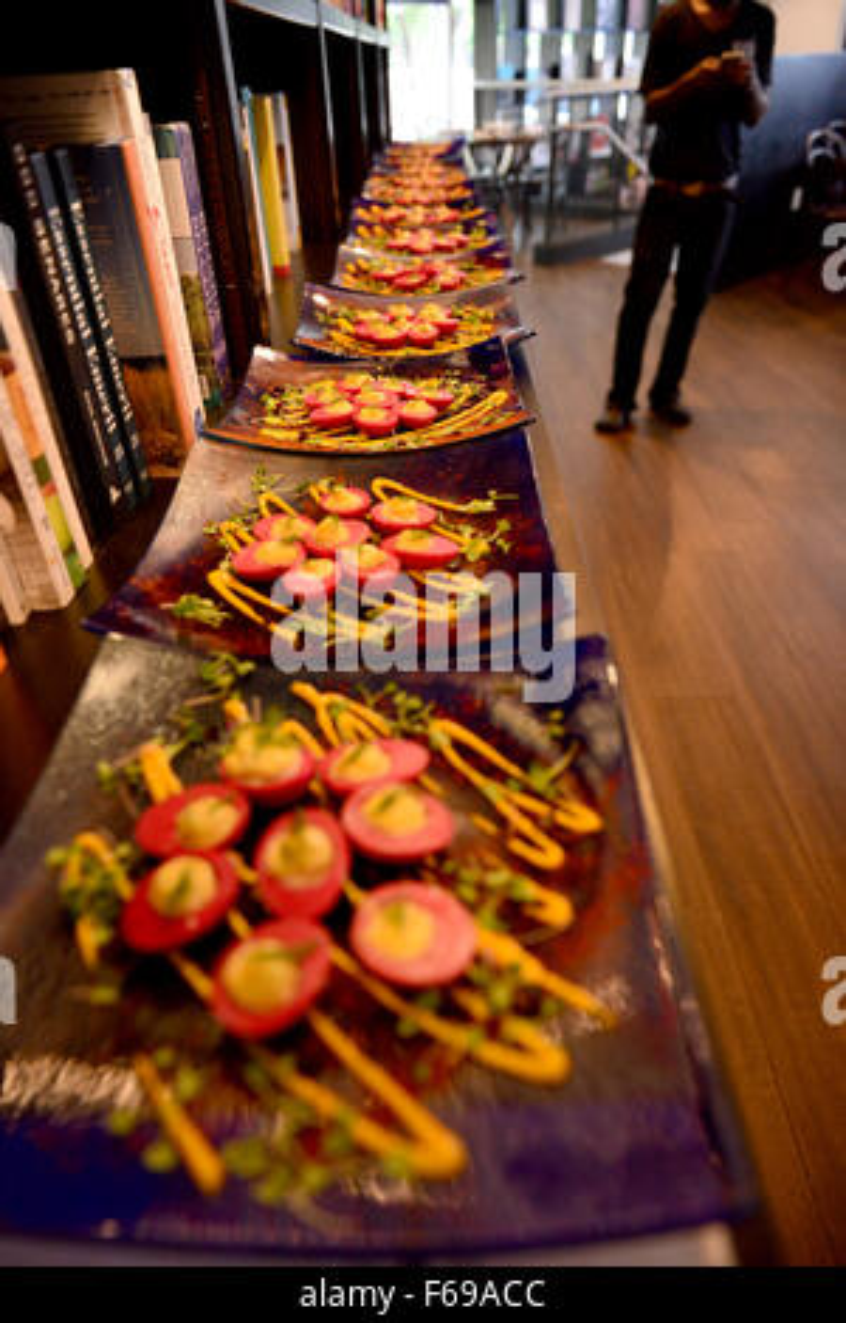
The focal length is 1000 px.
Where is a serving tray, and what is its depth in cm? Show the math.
Location: (348, 438)
Edge pixels: (204, 427), (517, 393)
Span in pixels = √((517 − 204)² + (427 − 393)²) = 315 px
True span ≈ 33.8 cm
Depth = focal length × true span / span in pixels = 1000 × 33.8 / 315 = 107.3 cm
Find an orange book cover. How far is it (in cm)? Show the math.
Location: (159, 289)
Edge pixels: (128, 139), (190, 444)
Span in pixels = √((190 − 128)² + (444 − 139)²) = 311 px
True span ≈ 23.4 cm
Depth = focal length × true span / span in pixels = 1000 × 23.4 / 311 = 75.2 cm
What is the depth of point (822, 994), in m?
1.052
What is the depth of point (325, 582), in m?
0.769
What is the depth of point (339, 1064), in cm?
50.1
